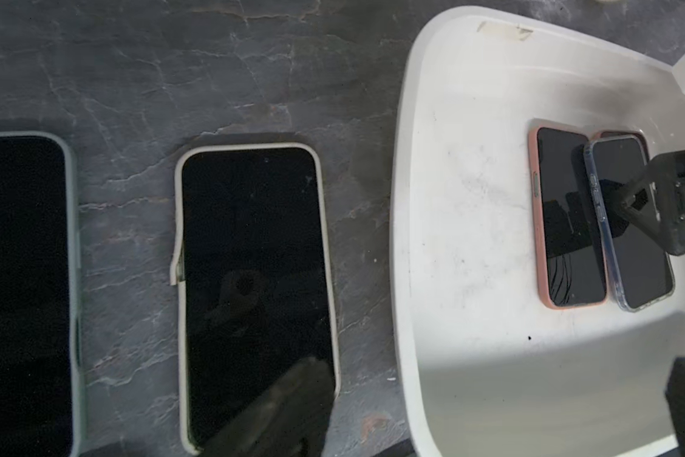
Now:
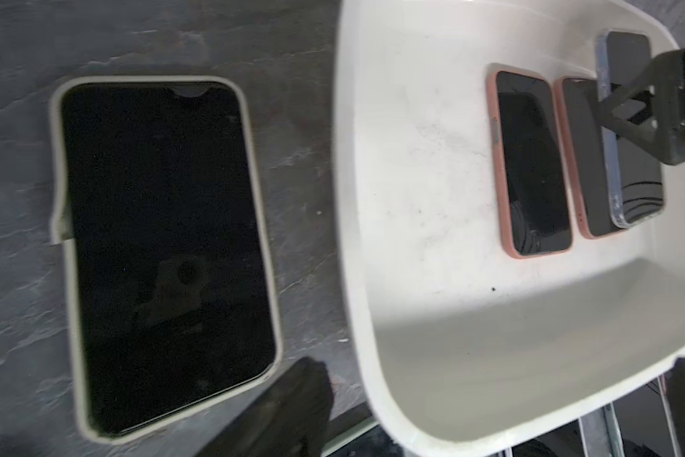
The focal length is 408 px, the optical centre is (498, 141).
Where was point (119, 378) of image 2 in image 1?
[213, 400]
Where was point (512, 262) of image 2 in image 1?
[548, 312]
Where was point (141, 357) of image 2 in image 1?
[229, 383]
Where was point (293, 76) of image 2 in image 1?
[358, 138]
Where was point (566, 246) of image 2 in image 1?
[601, 298]
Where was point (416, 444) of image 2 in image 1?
out of view
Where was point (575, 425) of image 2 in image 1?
out of view
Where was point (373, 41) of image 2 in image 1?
[427, 105]
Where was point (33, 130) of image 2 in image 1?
[161, 189]
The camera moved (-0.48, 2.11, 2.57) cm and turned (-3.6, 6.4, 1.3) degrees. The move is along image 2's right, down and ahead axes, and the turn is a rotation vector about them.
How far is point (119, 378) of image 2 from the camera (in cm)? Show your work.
Match in image 1: (213, 400)
Lens distortion: small, but non-square pixels can throw off triangulation
Estimated depth ≈ 17.5 cm
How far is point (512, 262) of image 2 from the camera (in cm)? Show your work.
Match in image 1: (548, 312)
Lens distortion: small, but non-square pixels can throw off triangulation
Estimated depth ≈ 32.5 cm
